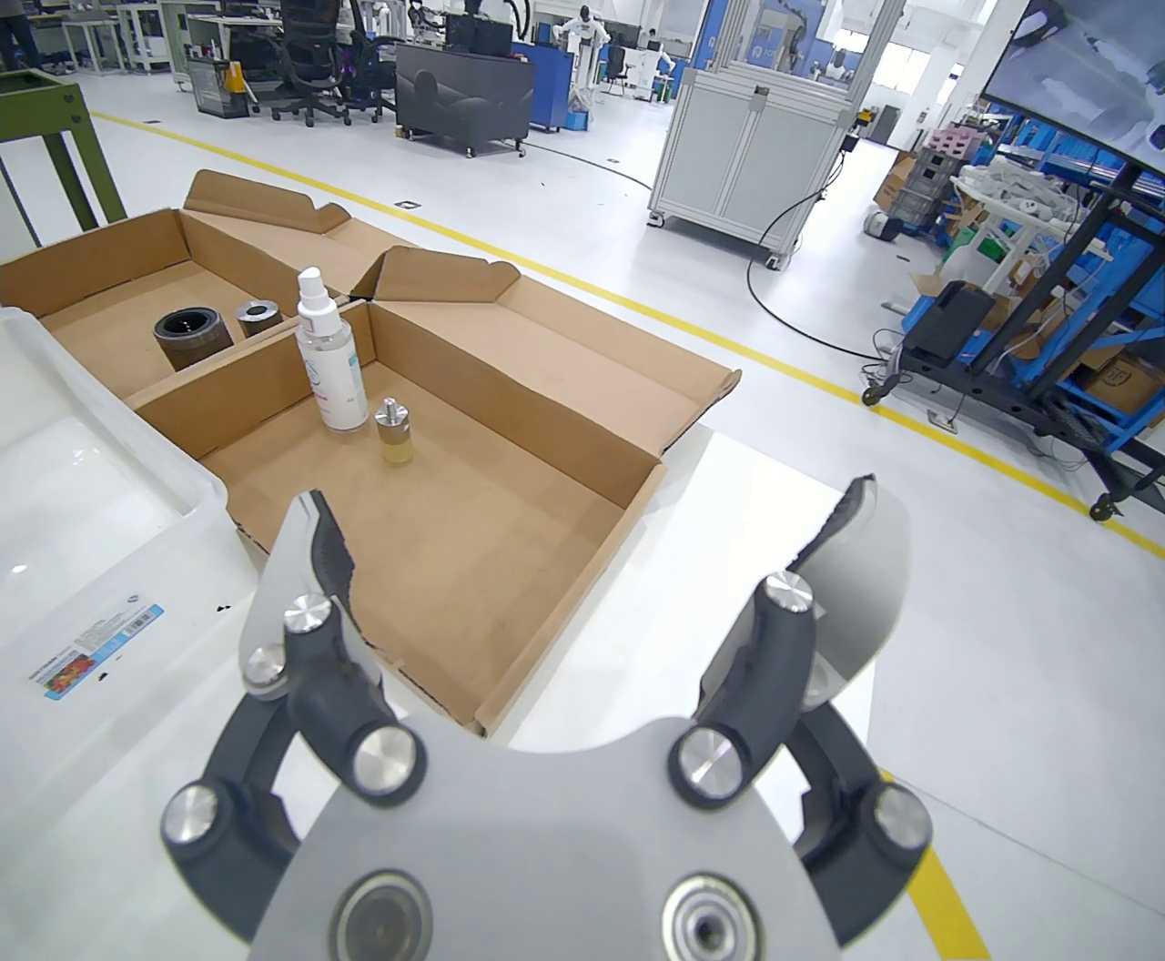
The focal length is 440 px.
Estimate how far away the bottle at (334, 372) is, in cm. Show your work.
True size ≈ 13.9 cm
Endpoints: (304, 269), (352, 431)
Size in pixels = √((352 - 304)² + (431 - 269)²) = 169 px
Depth = focal length × true size / size in pixels = 440 × 13.9 / 169 = 36.2 cm
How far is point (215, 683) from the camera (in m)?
0.25
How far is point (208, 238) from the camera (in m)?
0.49
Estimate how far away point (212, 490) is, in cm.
22.7
